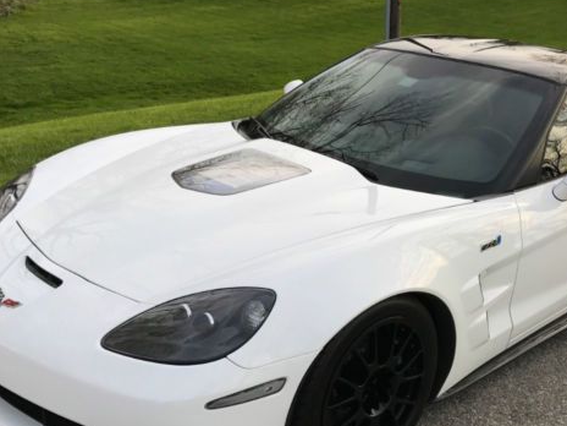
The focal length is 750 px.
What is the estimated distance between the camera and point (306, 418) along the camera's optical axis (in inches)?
92.4

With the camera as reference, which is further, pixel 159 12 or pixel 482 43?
pixel 159 12

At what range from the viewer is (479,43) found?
4.00 m

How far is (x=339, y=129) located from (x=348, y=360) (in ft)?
4.58

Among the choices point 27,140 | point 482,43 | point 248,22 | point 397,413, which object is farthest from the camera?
point 248,22

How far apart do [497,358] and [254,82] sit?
60.8 ft

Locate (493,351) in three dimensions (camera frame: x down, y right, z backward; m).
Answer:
(0.57, 0.86, -3.01)

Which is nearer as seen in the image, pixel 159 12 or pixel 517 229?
pixel 517 229

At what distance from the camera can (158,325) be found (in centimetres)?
230

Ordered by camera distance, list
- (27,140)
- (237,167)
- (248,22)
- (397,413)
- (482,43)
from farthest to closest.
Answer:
(248,22) → (27,140) → (482,43) → (237,167) → (397,413)

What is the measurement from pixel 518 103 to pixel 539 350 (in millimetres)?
1190

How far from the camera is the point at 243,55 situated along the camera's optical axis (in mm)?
25364

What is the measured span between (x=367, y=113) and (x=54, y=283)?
1.69 metres

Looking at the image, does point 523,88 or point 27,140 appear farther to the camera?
point 27,140

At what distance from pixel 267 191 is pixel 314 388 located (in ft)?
2.98

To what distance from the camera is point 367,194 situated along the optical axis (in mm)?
2924

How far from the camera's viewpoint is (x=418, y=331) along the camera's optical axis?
2611 millimetres

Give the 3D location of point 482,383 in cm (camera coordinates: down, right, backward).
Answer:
(75, 88, -326)

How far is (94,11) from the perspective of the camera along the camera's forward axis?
3559 centimetres

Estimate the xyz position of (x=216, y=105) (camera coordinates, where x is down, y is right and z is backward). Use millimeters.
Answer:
(-1559, -963, -10993)

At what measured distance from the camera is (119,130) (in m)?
8.61

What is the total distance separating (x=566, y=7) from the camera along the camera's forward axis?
108 feet

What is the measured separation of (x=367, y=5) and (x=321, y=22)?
14.1 ft
